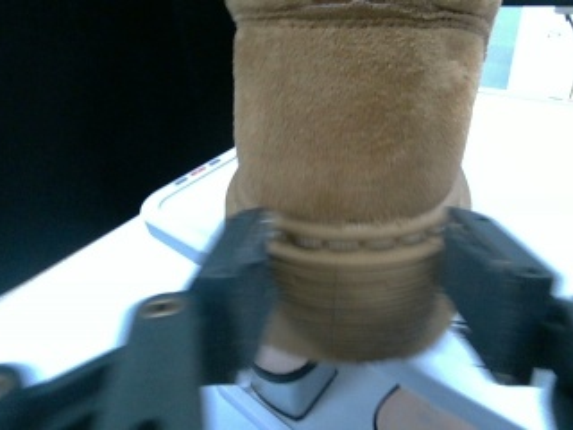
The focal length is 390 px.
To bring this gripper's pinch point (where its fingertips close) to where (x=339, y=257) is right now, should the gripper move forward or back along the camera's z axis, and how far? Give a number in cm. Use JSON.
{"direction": "back", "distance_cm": 2.2}

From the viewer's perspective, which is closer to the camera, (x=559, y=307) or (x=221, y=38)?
(x=559, y=307)

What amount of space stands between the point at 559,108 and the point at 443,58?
230 mm

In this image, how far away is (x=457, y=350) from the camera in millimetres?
112

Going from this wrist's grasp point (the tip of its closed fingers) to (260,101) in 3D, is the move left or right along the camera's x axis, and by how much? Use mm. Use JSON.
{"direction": "left", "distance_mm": 25}

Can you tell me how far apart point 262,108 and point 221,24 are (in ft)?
4.59

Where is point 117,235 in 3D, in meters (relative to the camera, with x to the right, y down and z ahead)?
(-0.210, 0.026, 0.506)

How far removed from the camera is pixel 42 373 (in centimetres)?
35.4

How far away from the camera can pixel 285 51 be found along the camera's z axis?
0.08 m

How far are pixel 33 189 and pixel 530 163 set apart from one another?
1.13 meters

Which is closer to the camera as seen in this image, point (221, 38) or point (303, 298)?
point (303, 298)

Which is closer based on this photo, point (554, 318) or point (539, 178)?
point (554, 318)

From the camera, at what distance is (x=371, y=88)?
0.08m

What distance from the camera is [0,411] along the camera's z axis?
0.181ft

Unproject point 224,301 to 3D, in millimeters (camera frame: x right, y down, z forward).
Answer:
(-11, 16, 71)

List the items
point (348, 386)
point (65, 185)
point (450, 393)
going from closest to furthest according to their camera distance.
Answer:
point (450, 393), point (348, 386), point (65, 185)

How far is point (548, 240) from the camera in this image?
0.15 meters

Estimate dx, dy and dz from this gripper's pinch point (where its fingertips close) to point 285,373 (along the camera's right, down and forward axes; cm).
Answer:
(-1.9, 9.6, 14.2)

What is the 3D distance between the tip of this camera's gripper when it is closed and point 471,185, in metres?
0.12

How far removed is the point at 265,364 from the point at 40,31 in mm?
1008

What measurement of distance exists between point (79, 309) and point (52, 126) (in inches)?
30.97

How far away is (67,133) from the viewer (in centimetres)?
105.4

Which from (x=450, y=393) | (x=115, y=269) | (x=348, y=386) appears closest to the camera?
(x=450, y=393)

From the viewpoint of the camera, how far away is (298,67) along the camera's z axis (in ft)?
0.27

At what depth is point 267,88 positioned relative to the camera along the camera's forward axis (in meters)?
0.09

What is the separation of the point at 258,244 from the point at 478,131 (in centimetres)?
21.8

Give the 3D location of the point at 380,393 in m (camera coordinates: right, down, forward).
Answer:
(0.069, 0.131, 0.281)
